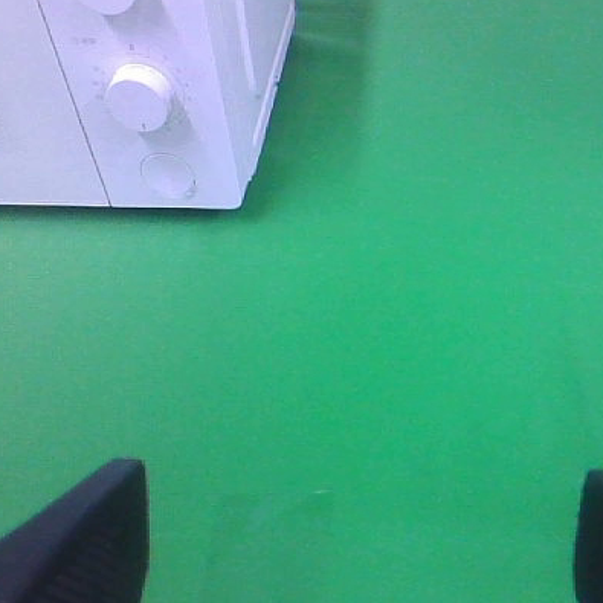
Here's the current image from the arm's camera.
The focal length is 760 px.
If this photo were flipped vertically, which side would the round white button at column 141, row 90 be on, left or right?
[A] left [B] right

A

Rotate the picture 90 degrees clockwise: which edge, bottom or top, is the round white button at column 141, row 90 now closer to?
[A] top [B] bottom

A

